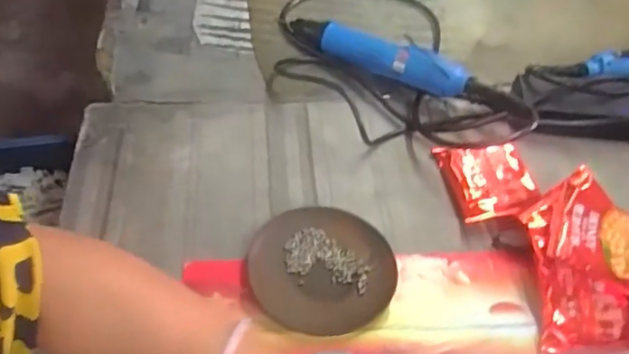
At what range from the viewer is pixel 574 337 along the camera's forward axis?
17.65 inches

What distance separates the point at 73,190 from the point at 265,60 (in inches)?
10.06

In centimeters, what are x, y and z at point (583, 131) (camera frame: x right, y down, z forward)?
(27.7, -4.7, 59.9)

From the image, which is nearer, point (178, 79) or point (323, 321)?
point (323, 321)

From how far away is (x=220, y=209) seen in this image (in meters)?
0.507

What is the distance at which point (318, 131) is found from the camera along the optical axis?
1.921ft

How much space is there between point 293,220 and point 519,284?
196 mm

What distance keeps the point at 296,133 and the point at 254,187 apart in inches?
3.22

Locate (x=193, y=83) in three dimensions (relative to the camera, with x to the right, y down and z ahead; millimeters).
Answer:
(-129, -100, 621)

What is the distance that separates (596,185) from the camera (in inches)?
19.67

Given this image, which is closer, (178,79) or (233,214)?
(233,214)

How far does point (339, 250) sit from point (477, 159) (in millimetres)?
170

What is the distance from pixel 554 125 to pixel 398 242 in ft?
0.706

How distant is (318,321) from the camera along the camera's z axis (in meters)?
0.446

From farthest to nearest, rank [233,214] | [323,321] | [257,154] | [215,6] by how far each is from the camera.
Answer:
[215,6], [257,154], [233,214], [323,321]

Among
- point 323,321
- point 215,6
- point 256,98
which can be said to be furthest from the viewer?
point 215,6

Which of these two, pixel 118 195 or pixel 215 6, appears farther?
pixel 215 6

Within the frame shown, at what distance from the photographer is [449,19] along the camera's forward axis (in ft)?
2.391

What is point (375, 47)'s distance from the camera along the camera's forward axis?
2.026ft

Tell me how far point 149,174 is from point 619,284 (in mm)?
408

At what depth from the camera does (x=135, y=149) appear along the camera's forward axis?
1.809 feet

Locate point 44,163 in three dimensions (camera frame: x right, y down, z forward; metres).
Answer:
(-0.319, -0.017, 0.687)

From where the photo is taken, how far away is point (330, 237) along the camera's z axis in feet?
1.620
